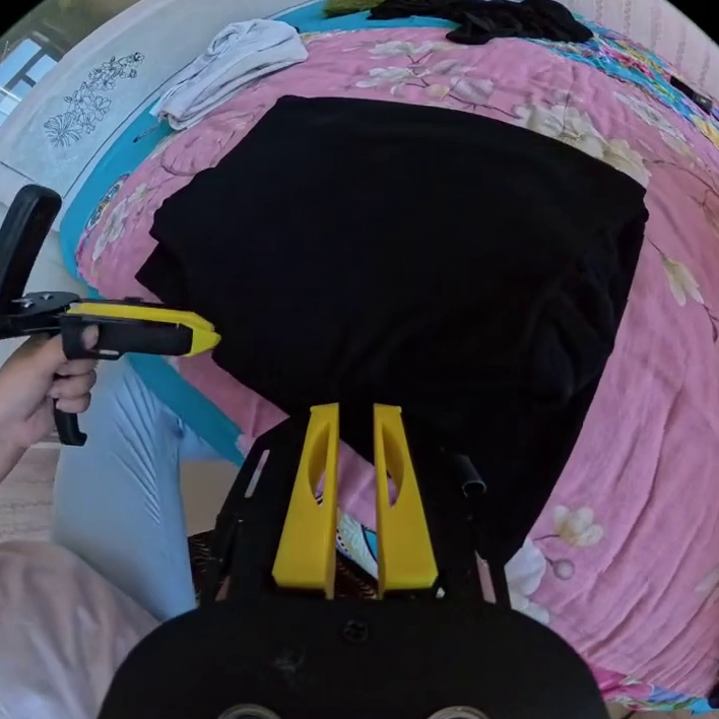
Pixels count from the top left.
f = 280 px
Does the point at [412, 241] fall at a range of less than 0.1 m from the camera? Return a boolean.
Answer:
false
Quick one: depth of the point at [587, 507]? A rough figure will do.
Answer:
around 0.11 m
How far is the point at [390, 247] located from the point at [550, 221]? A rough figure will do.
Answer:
around 0.10 m
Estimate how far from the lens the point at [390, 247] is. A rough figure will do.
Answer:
around 0.17 m
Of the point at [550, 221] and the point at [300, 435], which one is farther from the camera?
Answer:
the point at [550, 221]
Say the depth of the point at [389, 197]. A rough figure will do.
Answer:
around 0.18 m
